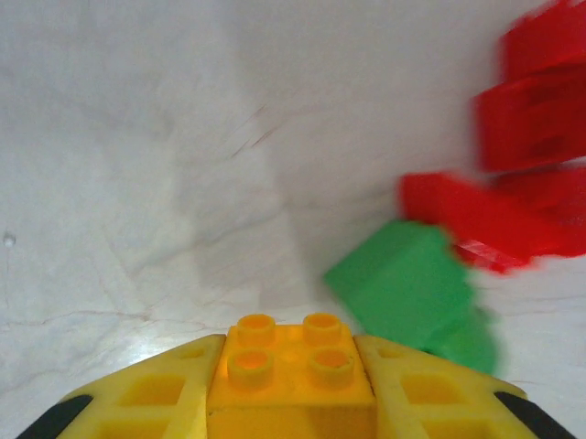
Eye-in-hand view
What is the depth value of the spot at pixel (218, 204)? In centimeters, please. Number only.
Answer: 13.5
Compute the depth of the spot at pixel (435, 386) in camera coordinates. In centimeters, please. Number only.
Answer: 7.0
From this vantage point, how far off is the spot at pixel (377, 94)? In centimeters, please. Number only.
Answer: 14.2
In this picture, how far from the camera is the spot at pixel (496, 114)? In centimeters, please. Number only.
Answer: 13.8
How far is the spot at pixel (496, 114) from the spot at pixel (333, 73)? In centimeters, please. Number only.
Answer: 6.5
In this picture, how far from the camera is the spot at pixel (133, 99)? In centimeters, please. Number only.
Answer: 12.7
